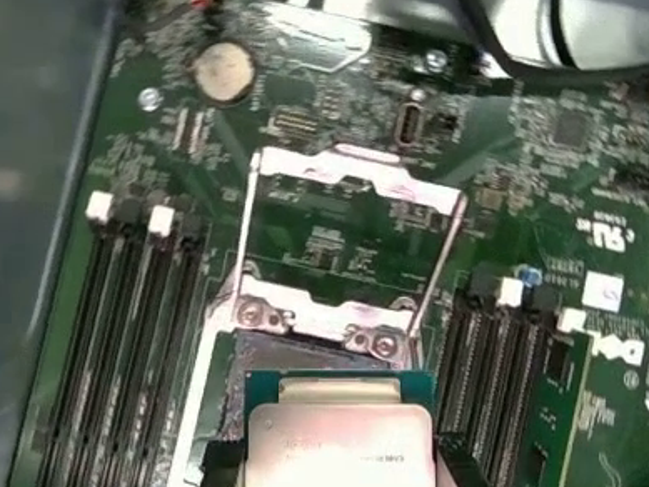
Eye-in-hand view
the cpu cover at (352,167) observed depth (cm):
22.5
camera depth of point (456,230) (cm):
22.8
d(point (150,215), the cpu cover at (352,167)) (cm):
7.0
